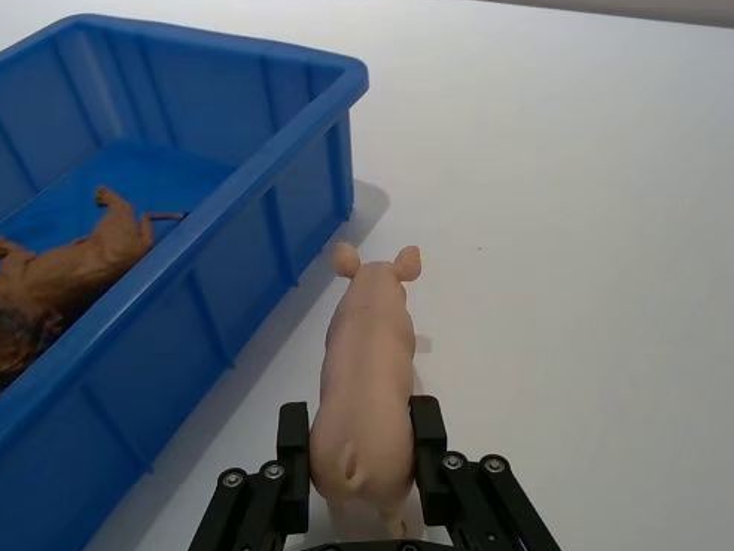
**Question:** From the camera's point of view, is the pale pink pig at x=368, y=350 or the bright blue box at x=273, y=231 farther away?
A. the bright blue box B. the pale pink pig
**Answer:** A

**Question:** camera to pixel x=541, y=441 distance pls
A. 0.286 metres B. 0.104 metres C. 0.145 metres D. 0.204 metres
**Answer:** D

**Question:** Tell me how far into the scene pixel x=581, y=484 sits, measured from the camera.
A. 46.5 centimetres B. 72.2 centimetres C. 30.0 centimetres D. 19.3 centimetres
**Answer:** D

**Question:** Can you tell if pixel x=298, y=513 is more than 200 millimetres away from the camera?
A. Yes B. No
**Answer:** B

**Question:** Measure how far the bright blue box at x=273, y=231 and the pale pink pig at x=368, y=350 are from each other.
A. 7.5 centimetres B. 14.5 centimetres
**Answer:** A

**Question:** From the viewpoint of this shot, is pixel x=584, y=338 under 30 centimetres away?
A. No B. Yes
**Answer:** B

